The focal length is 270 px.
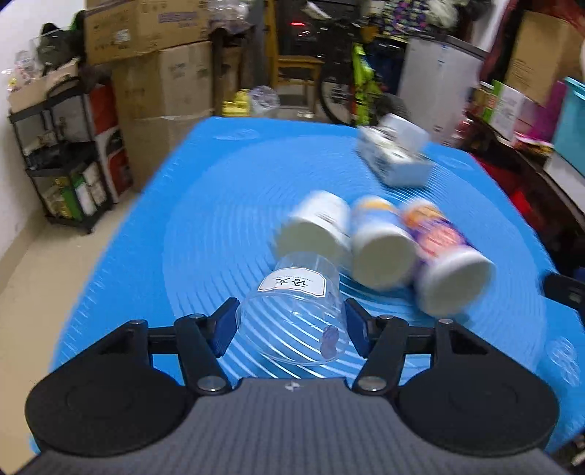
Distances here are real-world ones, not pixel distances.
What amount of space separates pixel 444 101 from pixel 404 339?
5.222ft

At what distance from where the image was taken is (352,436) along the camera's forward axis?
42 millimetres

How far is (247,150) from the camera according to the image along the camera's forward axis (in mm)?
470

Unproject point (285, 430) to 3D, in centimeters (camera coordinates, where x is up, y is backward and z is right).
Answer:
(-3.8, -4.5, -0.1)

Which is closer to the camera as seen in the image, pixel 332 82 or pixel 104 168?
pixel 104 168

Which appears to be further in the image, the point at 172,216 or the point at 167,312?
the point at 172,216

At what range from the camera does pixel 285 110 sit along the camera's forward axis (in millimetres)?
2030

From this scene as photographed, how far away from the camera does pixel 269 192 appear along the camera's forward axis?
0.380 metres

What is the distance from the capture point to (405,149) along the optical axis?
1.326ft

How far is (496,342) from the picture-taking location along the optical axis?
0.729 feet

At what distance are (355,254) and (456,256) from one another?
0.301 feet

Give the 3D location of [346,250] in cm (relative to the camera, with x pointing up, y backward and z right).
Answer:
(-1.1, -24.5, 4.9)

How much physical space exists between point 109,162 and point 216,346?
3.802ft

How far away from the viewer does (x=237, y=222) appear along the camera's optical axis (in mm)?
329

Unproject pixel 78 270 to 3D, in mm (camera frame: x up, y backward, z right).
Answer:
(-119, -763, -784)

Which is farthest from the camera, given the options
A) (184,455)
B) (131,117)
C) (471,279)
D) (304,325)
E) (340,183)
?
(131,117)

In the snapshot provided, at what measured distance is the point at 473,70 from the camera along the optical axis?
1016mm

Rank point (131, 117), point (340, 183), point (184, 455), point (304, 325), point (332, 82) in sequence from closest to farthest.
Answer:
point (184, 455) → point (304, 325) → point (340, 183) → point (131, 117) → point (332, 82)

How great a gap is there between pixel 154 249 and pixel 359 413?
0.961ft

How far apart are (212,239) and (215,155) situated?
0.213 m

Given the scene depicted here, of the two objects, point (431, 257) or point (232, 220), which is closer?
point (431, 257)

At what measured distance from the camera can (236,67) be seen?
1465mm

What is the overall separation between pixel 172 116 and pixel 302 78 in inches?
61.49
